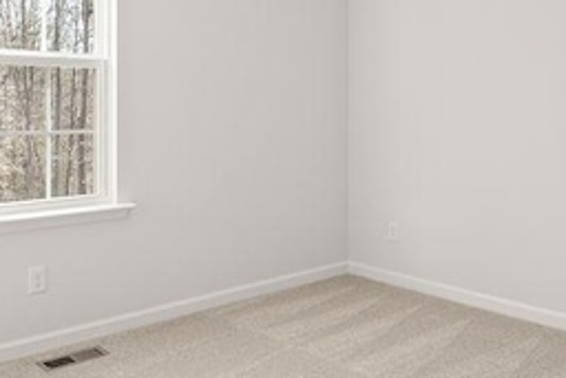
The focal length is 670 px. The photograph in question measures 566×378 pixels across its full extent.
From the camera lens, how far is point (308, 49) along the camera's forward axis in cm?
447

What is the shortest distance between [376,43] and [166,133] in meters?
1.54

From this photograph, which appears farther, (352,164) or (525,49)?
(352,164)

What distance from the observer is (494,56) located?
3.71 metres

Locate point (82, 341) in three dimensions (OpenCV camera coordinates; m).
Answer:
(-0.96, 0.74, 3.71)

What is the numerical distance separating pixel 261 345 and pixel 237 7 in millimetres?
1970

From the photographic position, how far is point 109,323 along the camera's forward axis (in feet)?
12.5

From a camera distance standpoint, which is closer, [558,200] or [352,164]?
[558,200]

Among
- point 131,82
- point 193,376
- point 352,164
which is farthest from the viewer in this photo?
point 352,164

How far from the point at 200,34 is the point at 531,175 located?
2.08 m

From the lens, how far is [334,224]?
478cm

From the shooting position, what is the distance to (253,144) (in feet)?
14.0

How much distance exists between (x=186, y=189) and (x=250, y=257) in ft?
2.10

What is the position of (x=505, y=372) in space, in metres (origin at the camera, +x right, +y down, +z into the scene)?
(1.01, 0.82, 3.02)

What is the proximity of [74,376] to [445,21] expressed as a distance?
8.97 feet

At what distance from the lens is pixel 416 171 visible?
4279mm

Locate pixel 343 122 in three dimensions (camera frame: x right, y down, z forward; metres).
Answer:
(0.45, -0.48, 4.75)

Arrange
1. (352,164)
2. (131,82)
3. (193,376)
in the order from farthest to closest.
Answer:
(352,164) > (131,82) > (193,376)

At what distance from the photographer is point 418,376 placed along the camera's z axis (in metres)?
3.04

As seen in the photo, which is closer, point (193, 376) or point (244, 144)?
point (193, 376)

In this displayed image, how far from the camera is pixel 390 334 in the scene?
3577 millimetres

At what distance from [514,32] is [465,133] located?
2.26 feet

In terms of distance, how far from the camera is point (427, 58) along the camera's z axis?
4.11 meters
